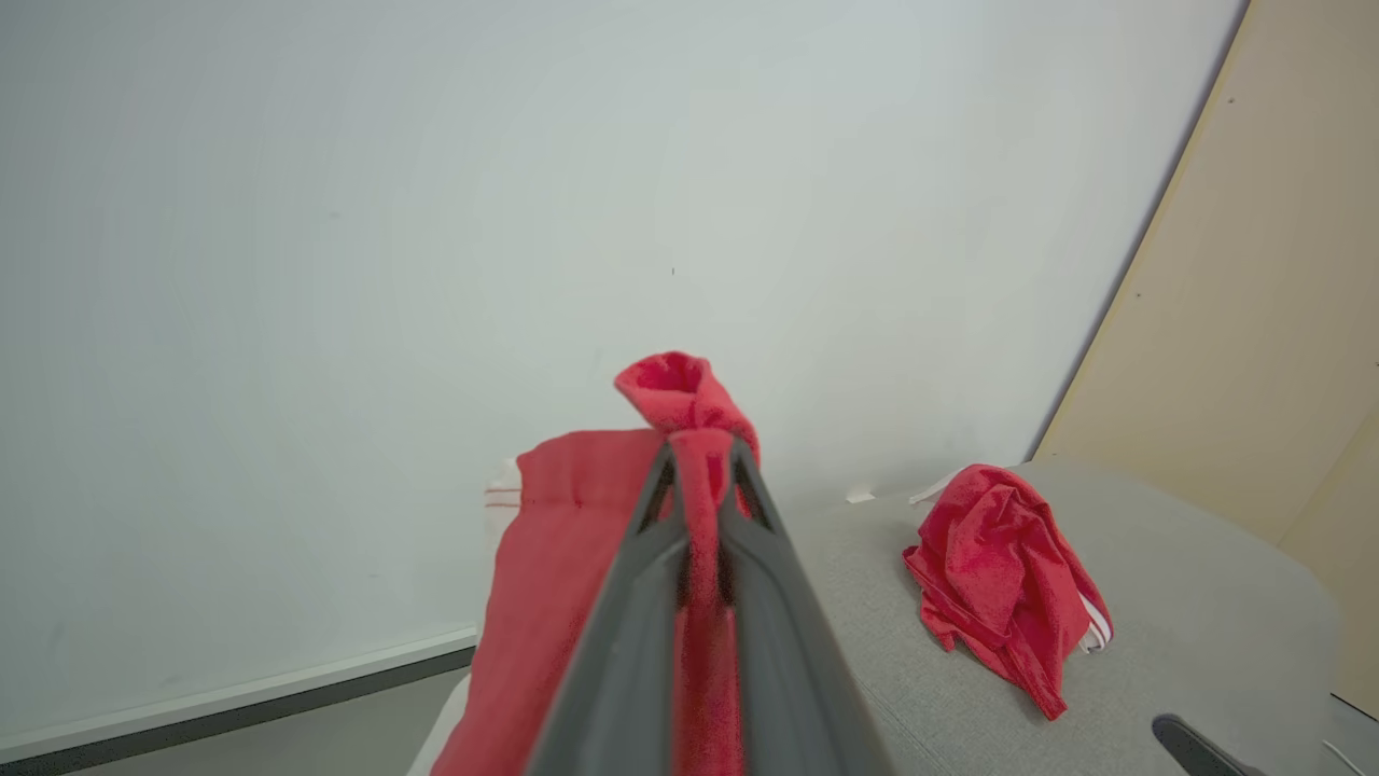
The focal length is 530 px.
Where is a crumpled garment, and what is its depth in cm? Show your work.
Position in the image: (1002, 582)
Edges: (970, 650), (1055, 524)
Apparent size = sqrt((1055 - 970)**2 + (650 - 524)**2) = 152 px
Actual size ~ 14.8 cm
Depth = focal length * actual size / apparent size = 530 * 14.8 / 152 = 51.6 cm
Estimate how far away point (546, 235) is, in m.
0.564
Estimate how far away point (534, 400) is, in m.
0.632
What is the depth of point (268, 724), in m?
0.635
